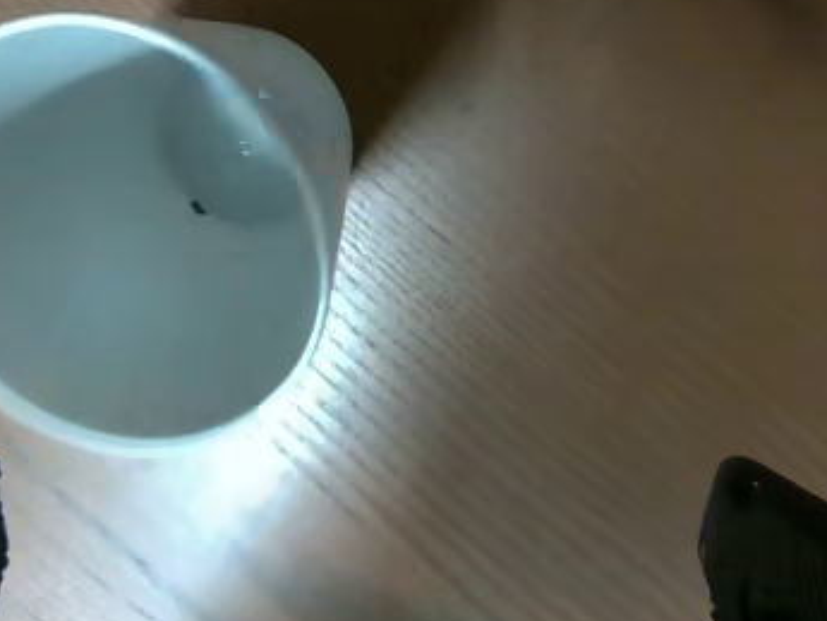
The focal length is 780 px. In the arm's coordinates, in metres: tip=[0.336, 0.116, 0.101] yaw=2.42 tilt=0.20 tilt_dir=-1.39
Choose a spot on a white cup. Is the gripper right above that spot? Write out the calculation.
White cup: pixel (87, 272)
Spot straight below the gripper: (411, 212)
Error right in the picture ~ -0.059 m
Error up in the picture ~ 0.002 m
Picture right, in the arm's axes = (cos(yaw), sin(yaw)) = (cos(2.42), sin(2.42)) = (-0.751, 0.661)
Picture up, in the arm's axes = (-sin(yaw), cos(yaw)) = (-0.661, -0.751)
Move = error right * picture right + error up * picture up = -0.059 * (-0.751, 0.661) + 0.002 * (-0.661, -0.751) = (0.043, -0.041) m
New position = tip + move = (0.336, 0.116) + (0.043, -0.041) = (0.379, 0.075) m
Length of the move = sqrt(0.043**2 + (-0.041)**2) = 0.059 m
Lined up (within 0.02 m)? 0.059 >= 0.02, so no
